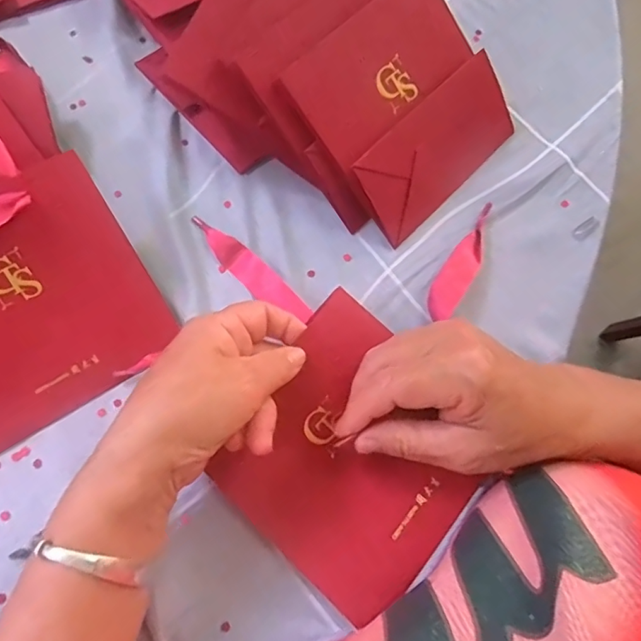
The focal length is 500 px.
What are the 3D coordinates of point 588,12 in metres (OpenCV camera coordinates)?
(0.228, -0.264, 0.428)

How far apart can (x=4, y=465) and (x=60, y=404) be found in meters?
0.046

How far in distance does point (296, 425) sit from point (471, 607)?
0.124m

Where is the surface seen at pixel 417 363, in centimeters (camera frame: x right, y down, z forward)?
(4.9, 2.1, 26.7)

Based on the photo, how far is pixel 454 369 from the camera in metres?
0.254

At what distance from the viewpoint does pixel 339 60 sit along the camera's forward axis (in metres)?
0.319

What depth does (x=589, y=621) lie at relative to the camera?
0.207 metres

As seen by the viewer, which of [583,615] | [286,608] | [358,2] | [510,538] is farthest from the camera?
[358,2]

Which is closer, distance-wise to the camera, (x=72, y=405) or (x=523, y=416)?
(x=523, y=416)

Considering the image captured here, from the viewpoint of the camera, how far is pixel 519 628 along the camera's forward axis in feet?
0.730

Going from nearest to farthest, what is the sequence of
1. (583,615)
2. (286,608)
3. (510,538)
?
(583,615), (510,538), (286,608)

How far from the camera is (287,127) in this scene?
31.4 cm

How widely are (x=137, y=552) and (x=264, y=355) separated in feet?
0.358

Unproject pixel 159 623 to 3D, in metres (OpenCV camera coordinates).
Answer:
(-0.085, 0.158, 0.272)

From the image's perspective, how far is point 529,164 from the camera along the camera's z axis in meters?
0.381

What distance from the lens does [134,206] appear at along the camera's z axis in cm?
34.7

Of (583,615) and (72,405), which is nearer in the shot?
(583,615)

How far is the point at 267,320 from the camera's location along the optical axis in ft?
0.960

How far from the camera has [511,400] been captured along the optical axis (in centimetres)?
26.1

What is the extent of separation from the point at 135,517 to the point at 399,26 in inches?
13.32

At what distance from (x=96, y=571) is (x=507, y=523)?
0.194 meters

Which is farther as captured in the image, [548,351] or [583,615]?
[548,351]

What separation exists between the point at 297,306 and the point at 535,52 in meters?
0.300
